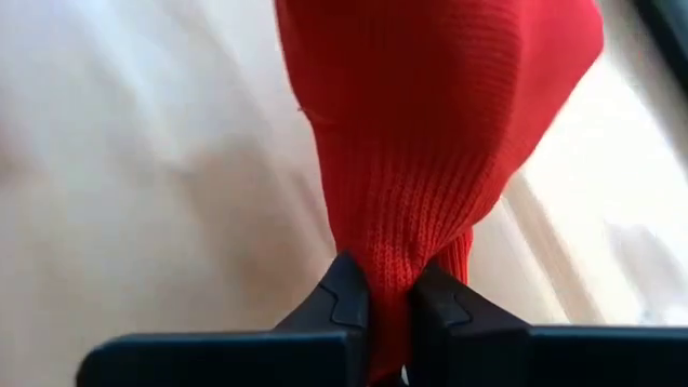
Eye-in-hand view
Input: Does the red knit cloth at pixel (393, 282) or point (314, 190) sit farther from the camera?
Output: Point (314, 190).
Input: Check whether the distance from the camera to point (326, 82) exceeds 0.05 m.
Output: Yes.
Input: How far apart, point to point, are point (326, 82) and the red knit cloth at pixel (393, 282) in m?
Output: 0.050 m.
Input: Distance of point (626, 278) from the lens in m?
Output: 0.184 m.
